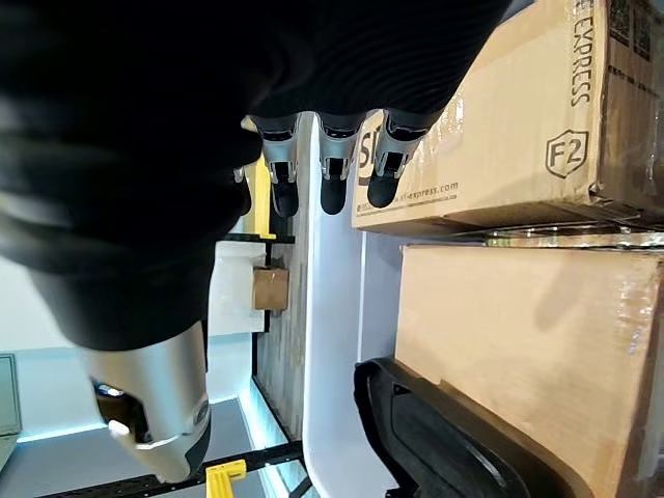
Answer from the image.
estimated depth of the spot at pixel (491,402) - 29.9 centimeters
viewer distance to the spot at pixel (480,58) - 27.1 centimeters
range the spot at pixel (553,176) to the spot at pixel (480,58) - 12.3 centimeters
distance between the spot at pixel (231,224) and the spot at pixel (324,331) - 43.3 centimeters
the spot at pixel (324,331) depth estimate - 48.4 centimeters
